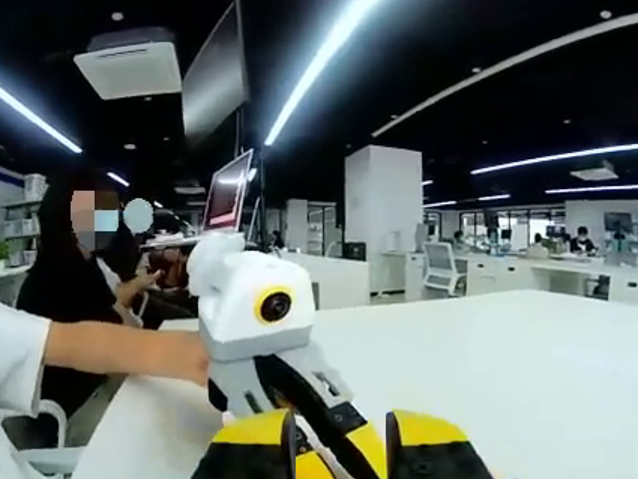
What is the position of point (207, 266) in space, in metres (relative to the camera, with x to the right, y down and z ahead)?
(-0.074, 0.017, 0.201)

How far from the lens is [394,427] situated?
89 mm

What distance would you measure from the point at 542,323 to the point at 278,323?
22.54 inches

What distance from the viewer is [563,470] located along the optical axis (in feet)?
0.405

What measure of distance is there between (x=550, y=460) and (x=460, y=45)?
3157 millimetres

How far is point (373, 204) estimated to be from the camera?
5084 millimetres

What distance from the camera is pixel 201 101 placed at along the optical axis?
0.967 metres

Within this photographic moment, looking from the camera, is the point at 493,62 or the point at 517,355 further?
the point at 493,62

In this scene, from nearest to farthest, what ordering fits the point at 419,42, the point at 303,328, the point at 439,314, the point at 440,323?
the point at 303,328 → the point at 440,323 → the point at 439,314 → the point at 419,42

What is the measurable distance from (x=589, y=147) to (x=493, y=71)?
2.493 metres

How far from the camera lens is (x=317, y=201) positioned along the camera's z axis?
5833 mm

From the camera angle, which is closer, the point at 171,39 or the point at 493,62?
the point at 171,39

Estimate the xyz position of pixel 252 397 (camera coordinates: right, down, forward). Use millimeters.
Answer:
(-43, 97, 177)

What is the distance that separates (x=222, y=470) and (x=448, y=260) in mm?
3471

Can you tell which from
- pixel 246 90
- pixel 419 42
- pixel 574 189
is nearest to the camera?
pixel 246 90

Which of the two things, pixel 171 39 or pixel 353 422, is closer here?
pixel 353 422

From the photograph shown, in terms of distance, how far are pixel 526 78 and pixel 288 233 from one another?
4.475 m

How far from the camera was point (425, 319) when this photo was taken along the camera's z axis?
61.6cm

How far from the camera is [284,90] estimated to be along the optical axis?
3.607 metres

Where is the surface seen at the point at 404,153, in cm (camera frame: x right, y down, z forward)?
(148.7, -154.9, 533.1)

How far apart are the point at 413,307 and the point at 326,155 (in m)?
5.452

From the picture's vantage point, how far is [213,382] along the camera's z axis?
0.604 ft

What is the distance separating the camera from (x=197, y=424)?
9.25 inches
